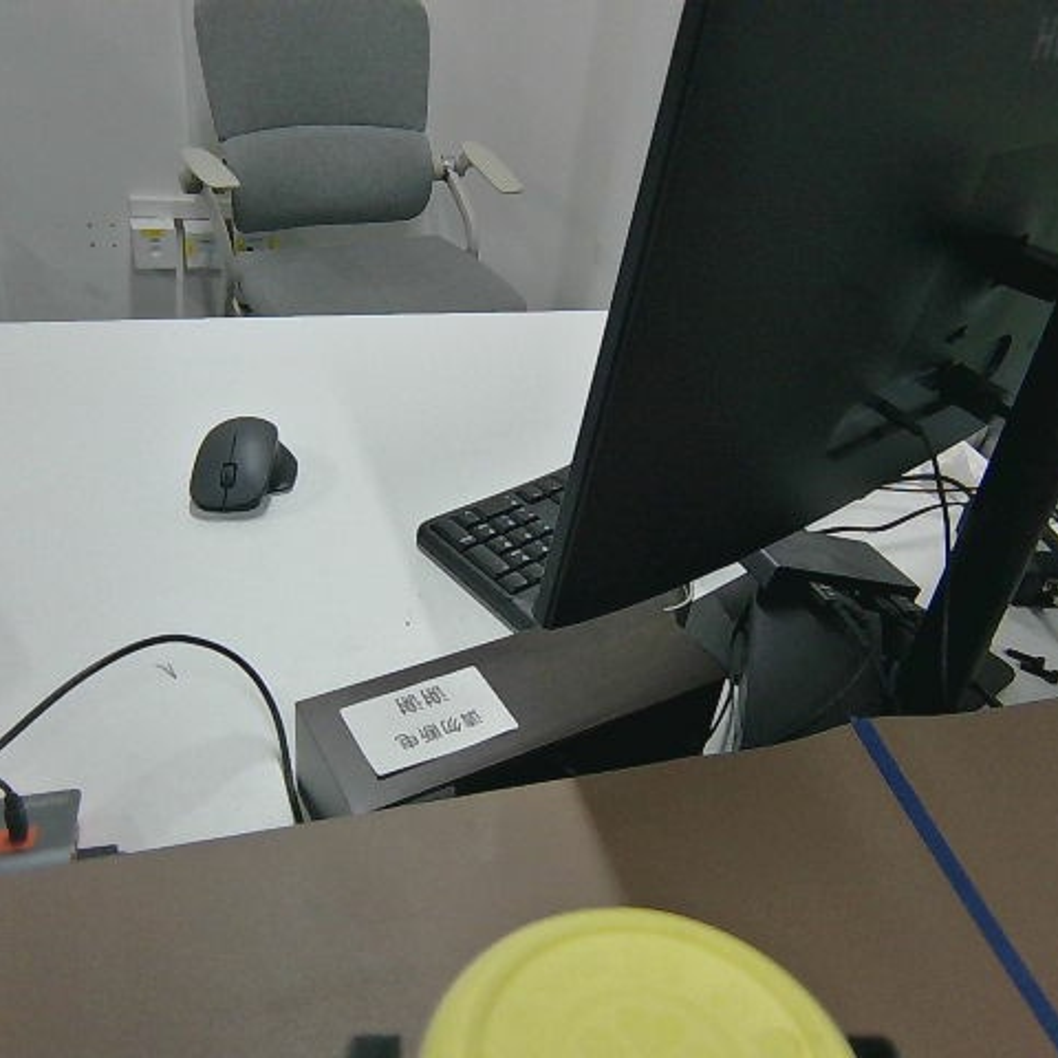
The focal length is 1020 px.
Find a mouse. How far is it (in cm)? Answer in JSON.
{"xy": [245, 463], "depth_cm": 76.1}
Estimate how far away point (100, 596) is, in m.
0.67
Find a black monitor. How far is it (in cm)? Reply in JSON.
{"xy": [862, 164], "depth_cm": 41.3}
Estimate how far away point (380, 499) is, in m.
0.79
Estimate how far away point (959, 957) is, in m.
0.41
